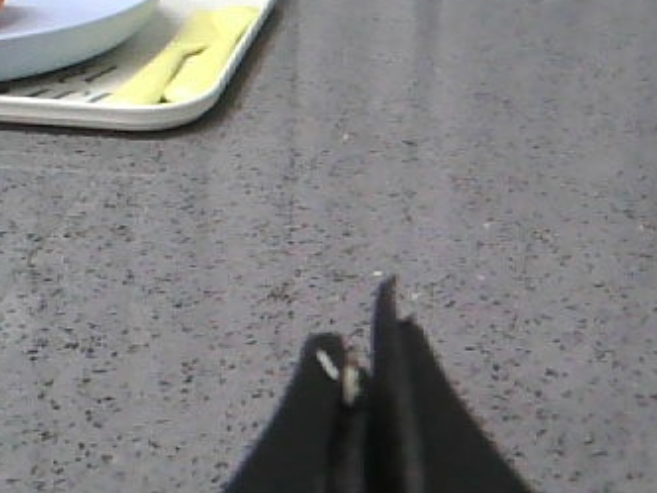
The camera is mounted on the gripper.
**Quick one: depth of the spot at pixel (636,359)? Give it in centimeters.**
About 28.4 cm.

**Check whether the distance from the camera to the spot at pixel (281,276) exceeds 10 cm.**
Yes.

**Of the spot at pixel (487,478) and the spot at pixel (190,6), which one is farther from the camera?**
The spot at pixel (190,6).

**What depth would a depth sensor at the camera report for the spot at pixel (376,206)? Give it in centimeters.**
About 36.3 cm.

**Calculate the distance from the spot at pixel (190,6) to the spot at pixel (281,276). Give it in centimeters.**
About 31.6 cm.

